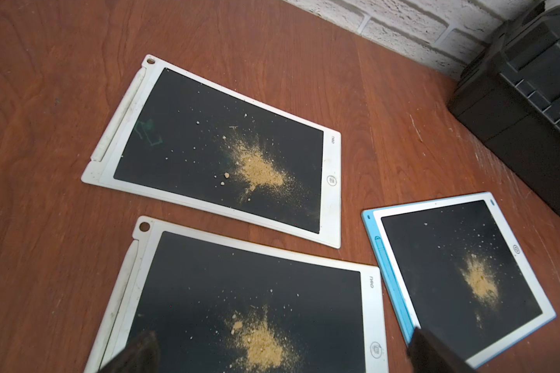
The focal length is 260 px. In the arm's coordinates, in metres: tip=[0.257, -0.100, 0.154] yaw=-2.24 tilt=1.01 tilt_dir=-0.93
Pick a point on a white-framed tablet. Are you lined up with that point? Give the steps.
White-framed tablet: at (195, 146)
Where the gripper would land if lowered vertically: (218, 339)
Gap right in the image: about -0.044 m
Gap up in the image: about 0.165 m
Image right, in the arm's axes = (cos(yaw), sin(yaw)) = (cos(-2.24), sin(-2.24)) = (-0.620, -0.784)
Image up, in the arm's axes = (-sin(yaw), cos(yaw)) = (0.784, -0.620)
Move = gap right * image right + gap up * image up = -0.044 * (-0.620, -0.784) + 0.165 * (0.784, -0.620) = (0.157, -0.068) m
Target = tip + move = (0.257, -0.100) + (0.157, -0.068) = (0.414, -0.168) m
Length of the move = sqrt(0.157^2 + (-0.068)^2) = 0.171 m
Lined up (within 0.02 m)? 0.171 >= 0.02, so no
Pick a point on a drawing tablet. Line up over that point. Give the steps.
Drawing tablet: at (461, 283)
Where the gripper would land if lowered vertically: (218, 339)
Gap right in the image: about 0.298 m
Gap up in the image: about 0.058 m
Image right, in the arm's axes = (cos(yaw), sin(yaw)) = (cos(-2.24), sin(-2.24)) = (-0.620, -0.784)
Image up, in the arm's axes = (-sin(yaw), cos(yaw)) = (0.784, -0.620)
Move = gap right * image right + gap up * image up = 0.298 * (-0.620, -0.784) + 0.058 * (0.784, -0.620) = (-0.139, -0.270) m
Target = tip + move = (0.257, -0.100) + (-0.139, -0.270) = (0.118, -0.370) m
Length of the move = sqrt((-0.139)^2 + (-0.270)^2) = 0.304 m
Lined up before moving (within 0.02 m)? 0.304 >= 0.02, so no
